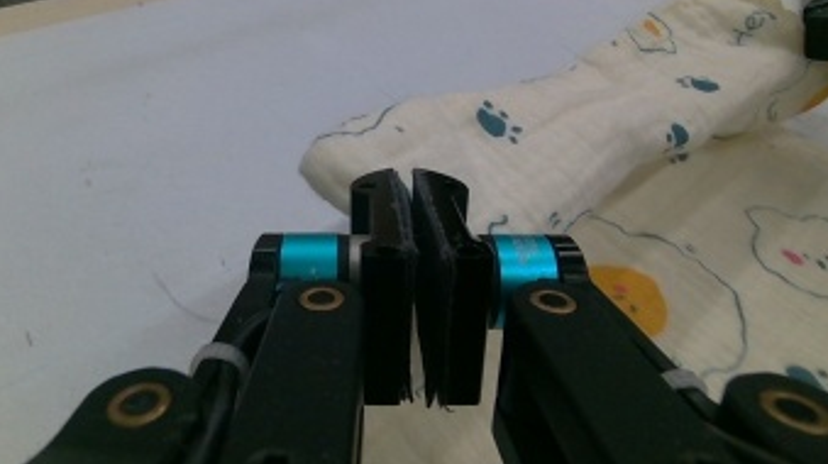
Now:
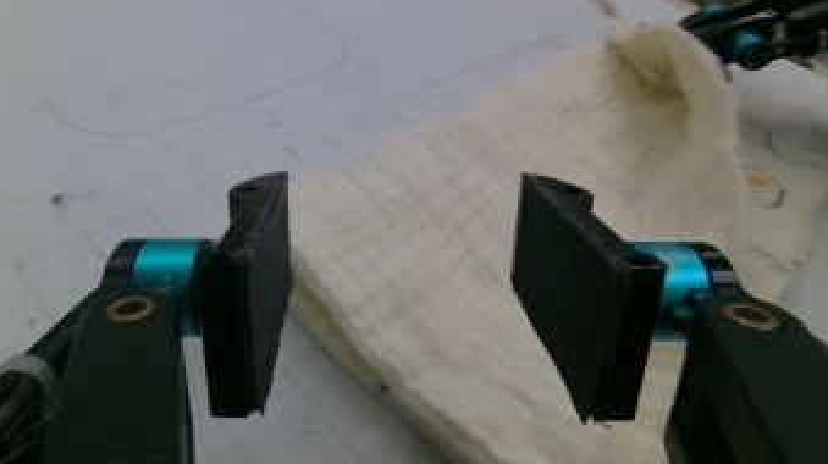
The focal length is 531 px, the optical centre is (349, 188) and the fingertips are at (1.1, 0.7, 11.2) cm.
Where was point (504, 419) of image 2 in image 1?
out of view
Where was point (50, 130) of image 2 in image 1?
[164, 320]
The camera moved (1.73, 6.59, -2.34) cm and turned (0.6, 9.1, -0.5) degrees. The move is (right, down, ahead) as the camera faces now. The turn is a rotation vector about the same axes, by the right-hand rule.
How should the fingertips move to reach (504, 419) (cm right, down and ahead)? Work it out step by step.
Same point in image 1: out of view, so can't triangulate
Depth by eye ≈ 14.6 cm
Right of the camera = (x - centre x) * depth / focal length = (504 - 349) * 14.6 / 531 = 4.3 cm
Down from the camera = (y - centre y) * depth / focal length = (419 - 188) * 14.6 / 531 = 6.4 cm
From the fingertips = (right, down, depth) - fingertips = (4.3, 6.4, 14.6) - (1.1, 0.7, 11.2) = (3.2, 5.7, 3.4) cm
Between the fingers? no
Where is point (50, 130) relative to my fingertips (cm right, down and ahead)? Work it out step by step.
Same point in image 1: (164, 320)
Lens distortion: small
Corrected for the turn = (164, 320) rotated by (-0.6, -9.1, 0.5) degrees = (61, 334)
Parallax in y = 334 - 130 = 204 px
Pixels from centre = 334 - 188 = 146 px
Depth = (focal length * move down - pixels from centre * move ahead) / parallax = (531 * 6.59 - 146 * (-2.34)) / 204 = (3499.29 - (-341.64)) / 204 = 3840.93 / 204 = 18.8 cm
Right of the camera = (x - centre x) * depth / focal length = (50 - 349) * 18.8 / 531 = -10.6 cm
Down from the camera = (y - centre y) * depth / focal length = (130 - 188) * 18.8 / 531 = -2.1 cm
From the fingertips = (right, down, depth) - fingertips = (-10.6, -2.1, 18.8) - (1.1, 0.7, 11.2) = (-11.7, -2.8, 7.6) cm
Between the fingers? no
